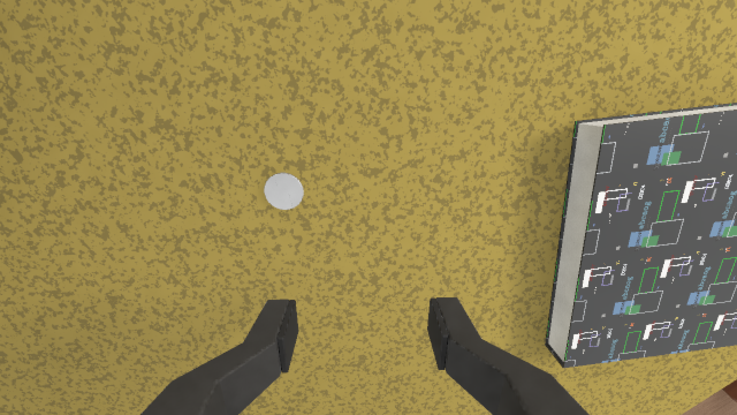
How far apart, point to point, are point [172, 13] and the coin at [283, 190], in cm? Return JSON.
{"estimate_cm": 10.0}
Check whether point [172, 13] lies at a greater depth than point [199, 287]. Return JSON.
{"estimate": false}
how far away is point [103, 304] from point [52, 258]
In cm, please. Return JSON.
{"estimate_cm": 4.0}
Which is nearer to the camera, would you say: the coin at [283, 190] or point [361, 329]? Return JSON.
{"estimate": "coin at [283, 190]"}
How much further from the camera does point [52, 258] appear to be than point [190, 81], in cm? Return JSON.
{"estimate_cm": 2.9}
